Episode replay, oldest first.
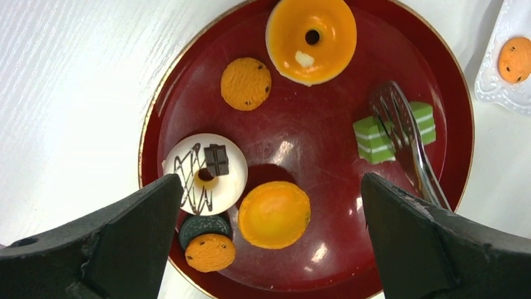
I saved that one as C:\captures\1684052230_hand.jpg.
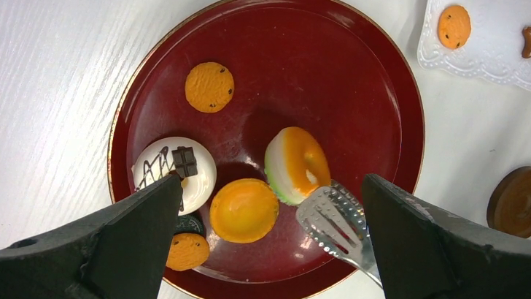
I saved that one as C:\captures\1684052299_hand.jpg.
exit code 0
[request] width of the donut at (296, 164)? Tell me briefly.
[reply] Around 5.5 cm across.
